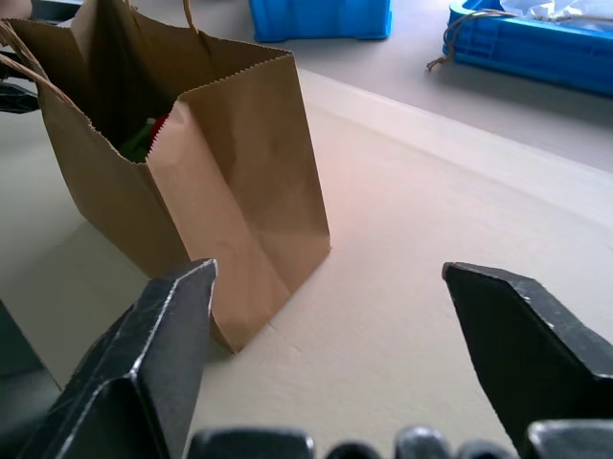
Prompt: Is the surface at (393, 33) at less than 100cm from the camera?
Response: yes

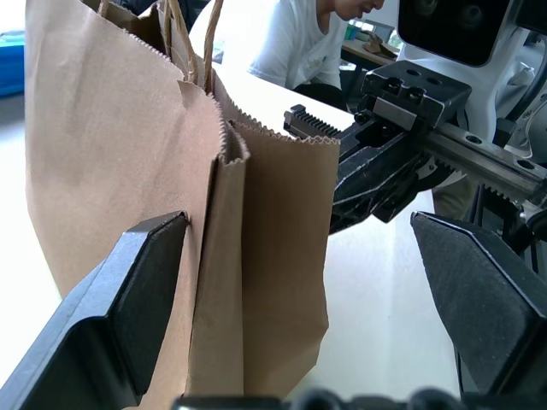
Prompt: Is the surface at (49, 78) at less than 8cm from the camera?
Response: no

